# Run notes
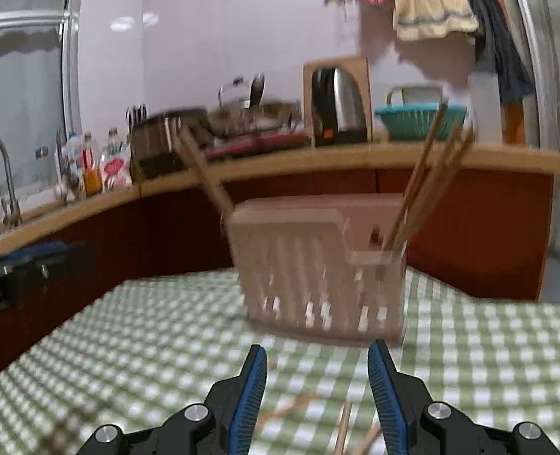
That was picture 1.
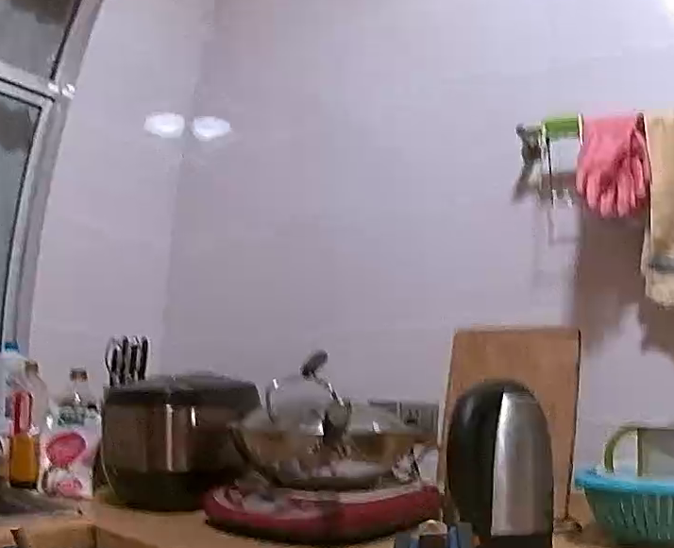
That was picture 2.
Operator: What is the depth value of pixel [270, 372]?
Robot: roughly 1405 mm
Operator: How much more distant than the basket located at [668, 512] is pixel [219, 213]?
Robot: roughly 1050 mm
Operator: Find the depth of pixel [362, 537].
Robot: roughly 751 mm
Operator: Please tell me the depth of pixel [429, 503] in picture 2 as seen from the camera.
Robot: roughly 881 mm
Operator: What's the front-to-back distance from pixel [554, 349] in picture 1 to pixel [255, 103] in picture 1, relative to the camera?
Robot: roughly 597 mm
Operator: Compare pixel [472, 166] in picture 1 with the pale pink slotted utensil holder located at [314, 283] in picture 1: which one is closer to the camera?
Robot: the pale pink slotted utensil holder located at [314, 283] in picture 1
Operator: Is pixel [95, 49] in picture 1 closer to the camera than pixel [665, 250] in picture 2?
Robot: no
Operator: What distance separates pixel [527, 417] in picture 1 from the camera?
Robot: roughly 156 mm
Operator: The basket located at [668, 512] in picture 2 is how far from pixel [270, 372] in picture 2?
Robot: roughly 992 mm
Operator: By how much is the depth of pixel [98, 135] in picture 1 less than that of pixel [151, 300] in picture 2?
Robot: 503 mm
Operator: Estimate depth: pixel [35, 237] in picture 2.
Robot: roughly 1429 mm
